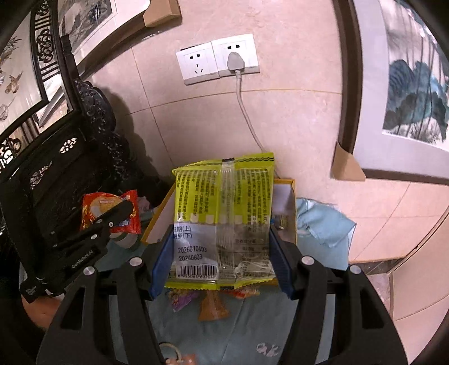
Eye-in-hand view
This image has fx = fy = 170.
**If the robot picked up the red biscuit pack at [95, 203] and carried it to the yellow-green plastic snack packet at [223, 198], would that object end up farther from the camera or closer to it than where it started?**
closer

**With the yellow-green plastic snack packet at [223, 198] as the reference, is the red biscuit pack at [95, 203] to its left or right in the image?**
left

**Would a finger opening of 8 centimetres be too small for the yellow-green plastic snack packet at [223, 198]? Answer yes or no.**
no

